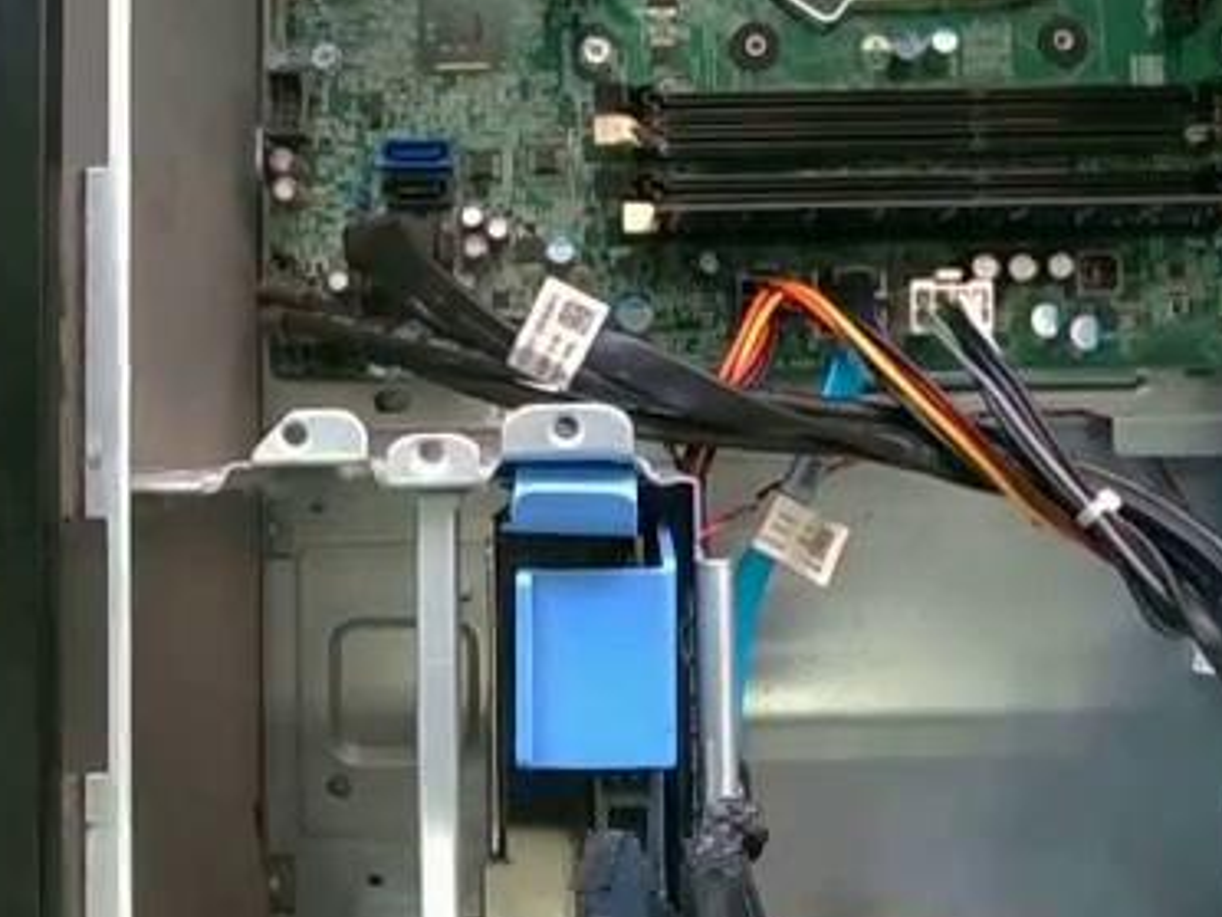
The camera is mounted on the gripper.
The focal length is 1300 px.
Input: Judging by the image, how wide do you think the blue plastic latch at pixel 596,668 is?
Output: 2.1 cm
